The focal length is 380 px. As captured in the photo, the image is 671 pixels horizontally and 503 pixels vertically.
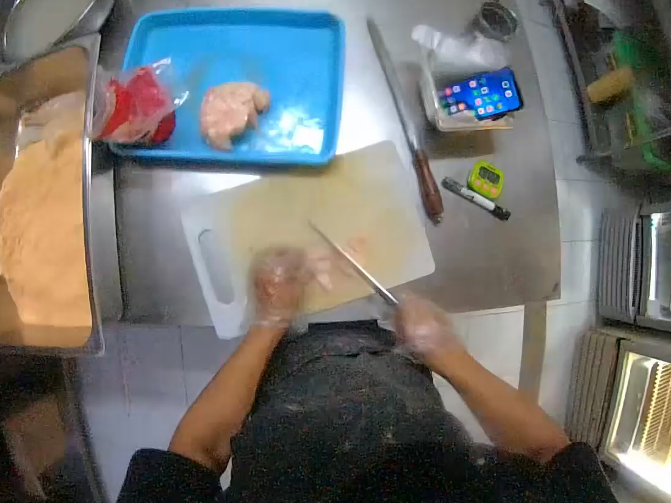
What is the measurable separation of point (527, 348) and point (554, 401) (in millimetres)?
384

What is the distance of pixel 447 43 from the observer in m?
0.547

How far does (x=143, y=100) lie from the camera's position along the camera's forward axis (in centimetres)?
45.6

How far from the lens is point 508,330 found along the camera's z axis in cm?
140.9

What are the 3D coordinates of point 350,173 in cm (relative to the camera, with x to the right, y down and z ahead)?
(2.5, -12.6, 60.6)

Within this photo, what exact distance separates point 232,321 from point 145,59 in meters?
0.496

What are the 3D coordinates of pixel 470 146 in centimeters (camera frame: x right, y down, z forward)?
(26.5, -20.0, 67.8)

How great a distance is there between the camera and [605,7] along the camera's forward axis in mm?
1209

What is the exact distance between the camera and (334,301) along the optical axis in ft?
2.053

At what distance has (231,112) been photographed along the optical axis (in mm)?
561

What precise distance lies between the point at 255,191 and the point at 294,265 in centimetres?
13.8

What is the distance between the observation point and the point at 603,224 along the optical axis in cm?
141.4

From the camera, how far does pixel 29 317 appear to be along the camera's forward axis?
0.530m

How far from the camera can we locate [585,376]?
1346 mm

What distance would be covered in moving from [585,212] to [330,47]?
1.517m

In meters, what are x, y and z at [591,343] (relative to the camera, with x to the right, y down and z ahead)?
(1.150, 0.413, 1.359)
